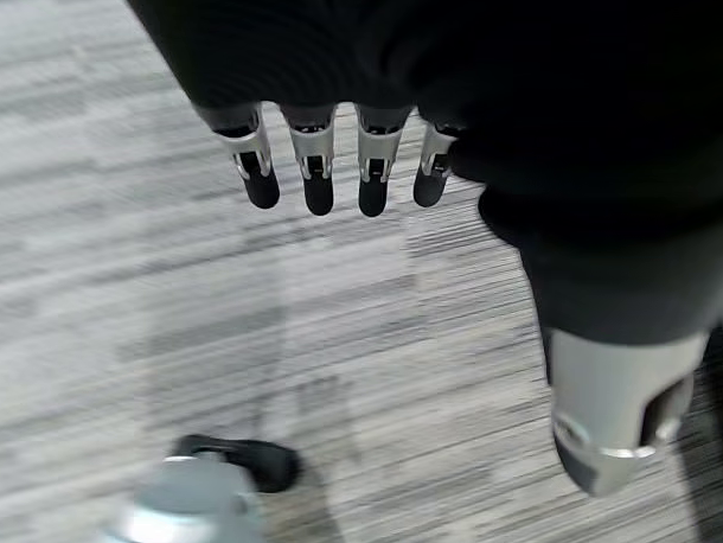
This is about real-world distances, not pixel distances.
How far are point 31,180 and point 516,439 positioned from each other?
0.869m

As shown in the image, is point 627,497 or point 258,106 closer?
point 258,106

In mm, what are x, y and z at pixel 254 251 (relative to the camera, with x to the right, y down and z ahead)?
(-172, -31, 597)

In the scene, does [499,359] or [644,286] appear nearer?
[644,286]

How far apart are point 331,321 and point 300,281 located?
0.082 meters

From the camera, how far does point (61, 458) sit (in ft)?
1.691

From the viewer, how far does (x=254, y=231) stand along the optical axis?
602 millimetres

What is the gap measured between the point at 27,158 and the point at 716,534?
1.321 meters

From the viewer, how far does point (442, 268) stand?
631 mm

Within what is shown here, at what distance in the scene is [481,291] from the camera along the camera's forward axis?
2.078 ft

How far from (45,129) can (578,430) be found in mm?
791

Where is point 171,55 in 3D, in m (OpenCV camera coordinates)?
(-0.031, -0.035, 0.063)

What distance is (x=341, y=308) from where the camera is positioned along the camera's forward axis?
23.53 inches

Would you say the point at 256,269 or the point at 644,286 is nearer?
the point at 644,286

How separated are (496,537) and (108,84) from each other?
96.0cm

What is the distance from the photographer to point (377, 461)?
564 mm

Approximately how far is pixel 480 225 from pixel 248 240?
397 millimetres

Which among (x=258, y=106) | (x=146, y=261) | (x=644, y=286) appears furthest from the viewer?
(x=146, y=261)

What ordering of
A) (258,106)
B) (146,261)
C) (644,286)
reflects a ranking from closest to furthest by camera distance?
(644,286) < (258,106) < (146,261)

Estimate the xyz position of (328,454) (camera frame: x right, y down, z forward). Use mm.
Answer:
(-50, 283, 557)

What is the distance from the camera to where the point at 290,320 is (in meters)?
0.585

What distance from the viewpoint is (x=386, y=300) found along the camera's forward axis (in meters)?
0.610

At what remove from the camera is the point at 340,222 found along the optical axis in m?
0.623
